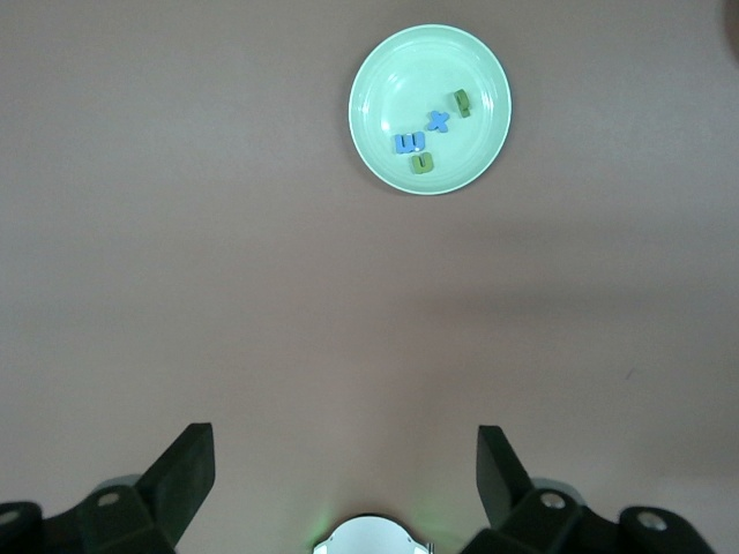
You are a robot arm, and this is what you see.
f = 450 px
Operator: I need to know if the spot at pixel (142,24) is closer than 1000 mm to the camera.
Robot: yes
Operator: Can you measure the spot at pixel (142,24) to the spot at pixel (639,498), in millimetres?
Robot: 984
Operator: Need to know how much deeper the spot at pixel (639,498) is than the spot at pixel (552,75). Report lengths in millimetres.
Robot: 139
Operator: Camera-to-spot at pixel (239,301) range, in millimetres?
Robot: 643
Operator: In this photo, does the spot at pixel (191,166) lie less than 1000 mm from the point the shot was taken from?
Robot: yes
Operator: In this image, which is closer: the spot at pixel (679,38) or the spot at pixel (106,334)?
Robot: spot at pixel (679,38)
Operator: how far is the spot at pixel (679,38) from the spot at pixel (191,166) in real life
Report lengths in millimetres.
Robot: 641
